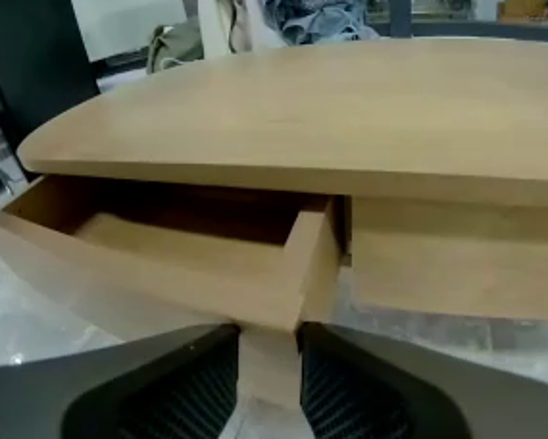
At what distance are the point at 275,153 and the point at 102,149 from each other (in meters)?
0.155

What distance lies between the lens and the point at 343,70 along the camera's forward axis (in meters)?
0.297

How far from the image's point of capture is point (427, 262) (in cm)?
17.1

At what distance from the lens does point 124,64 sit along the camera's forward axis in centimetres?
133.6

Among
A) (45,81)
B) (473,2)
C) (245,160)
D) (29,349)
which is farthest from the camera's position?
(473,2)

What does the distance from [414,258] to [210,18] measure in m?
0.972

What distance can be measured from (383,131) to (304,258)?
0.090m

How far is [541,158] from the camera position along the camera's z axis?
11.2 cm

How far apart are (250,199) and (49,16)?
1010 millimetres

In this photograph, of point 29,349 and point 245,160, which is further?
point 29,349

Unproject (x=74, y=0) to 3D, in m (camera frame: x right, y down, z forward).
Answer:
(-1.043, -1.090, 1.058)

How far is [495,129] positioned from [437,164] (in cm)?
6.1

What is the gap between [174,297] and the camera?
0.397 feet

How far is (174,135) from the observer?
20.6cm

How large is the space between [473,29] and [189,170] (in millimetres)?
1154

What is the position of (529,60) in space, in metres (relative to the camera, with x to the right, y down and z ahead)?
(0.328, -0.191, 0.262)

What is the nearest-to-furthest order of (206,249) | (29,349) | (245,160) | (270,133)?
1. (245,160)
2. (270,133)
3. (206,249)
4. (29,349)

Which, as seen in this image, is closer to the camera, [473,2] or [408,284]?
[408,284]

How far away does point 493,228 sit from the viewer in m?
0.140

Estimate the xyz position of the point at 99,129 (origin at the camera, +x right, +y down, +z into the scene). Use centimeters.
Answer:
(-18.4, -9.0, 26.6)

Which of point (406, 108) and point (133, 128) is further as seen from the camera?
point (133, 128)

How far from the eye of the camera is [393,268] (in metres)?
0.185

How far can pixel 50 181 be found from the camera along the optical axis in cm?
23.7
